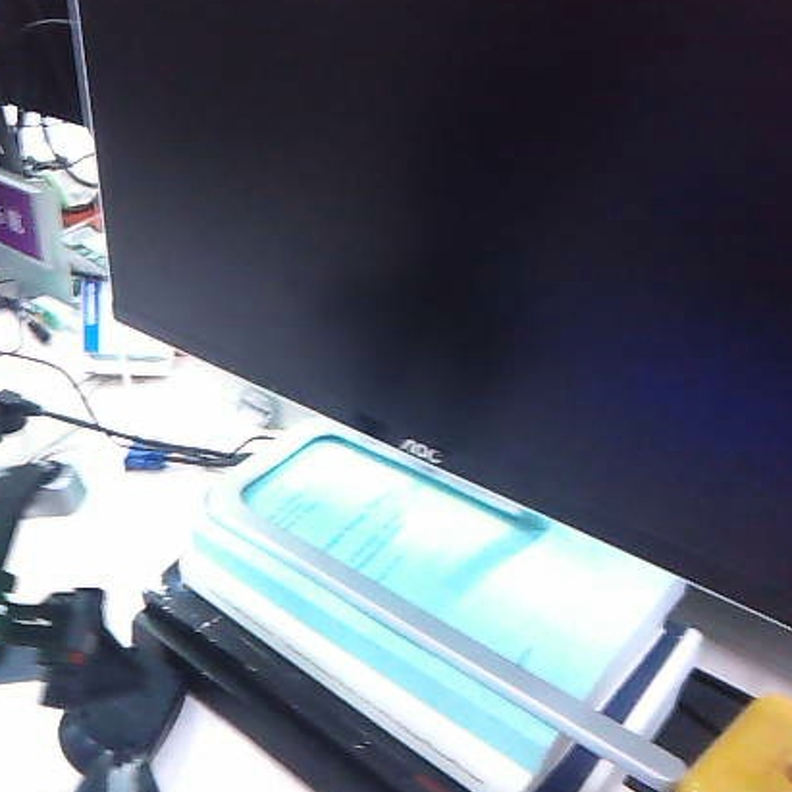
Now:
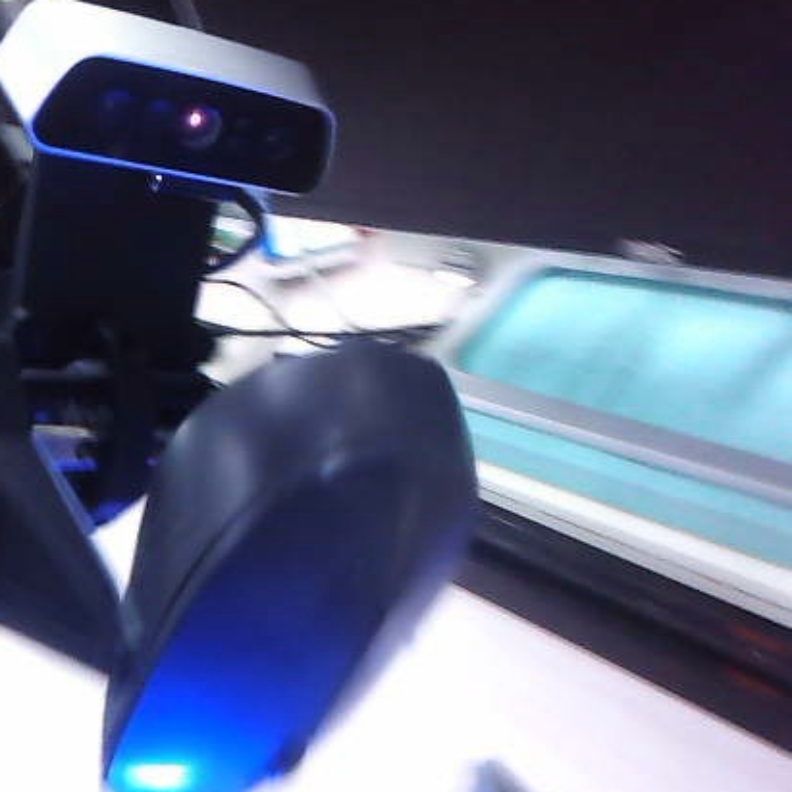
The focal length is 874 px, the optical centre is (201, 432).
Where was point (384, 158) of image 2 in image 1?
[227, 305]
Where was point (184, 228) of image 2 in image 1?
moved
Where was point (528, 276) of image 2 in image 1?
[313, 436]
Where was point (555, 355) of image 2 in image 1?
[326, 511]
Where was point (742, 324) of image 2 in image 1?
[473, 523]
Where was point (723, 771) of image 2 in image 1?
out of view
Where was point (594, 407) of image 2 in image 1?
[349, 564]
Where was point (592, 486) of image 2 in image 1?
[334, 633]
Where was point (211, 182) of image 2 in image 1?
moved
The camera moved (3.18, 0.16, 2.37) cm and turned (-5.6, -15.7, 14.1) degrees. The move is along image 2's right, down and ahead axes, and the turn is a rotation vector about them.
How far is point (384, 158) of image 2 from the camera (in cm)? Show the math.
Match in image 1: (227, 305)
Lens distortion: small
Without the rotation = (227, 305) rotated by (5.6, 15.7, -14.1) degrees = (430, 176)
Disparity in x = 430 - 384 = 46 px
Pixels from centre = 430 - 201 = 229 px
Depth = (focal length * move right - pixels from centre * move ahead) / disparity = (874 * 3.18 - 229 * 2.37) / 46 = (2779.32 - 542.73) / 46 = 2236.59 / 46 = 48.6 cm
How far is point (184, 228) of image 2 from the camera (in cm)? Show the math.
Match in image 1: it moved, so can't triangulate
Estimated depth ~ 21.3 cm
